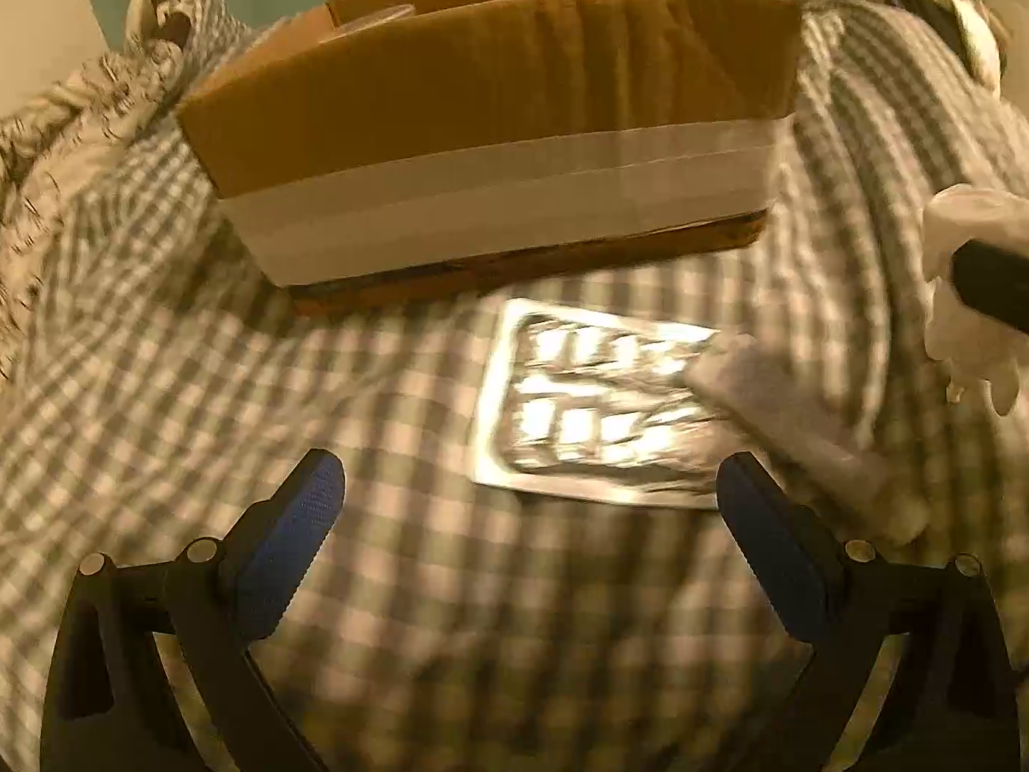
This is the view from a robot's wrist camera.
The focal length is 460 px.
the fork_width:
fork not visible
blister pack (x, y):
<599, 404>
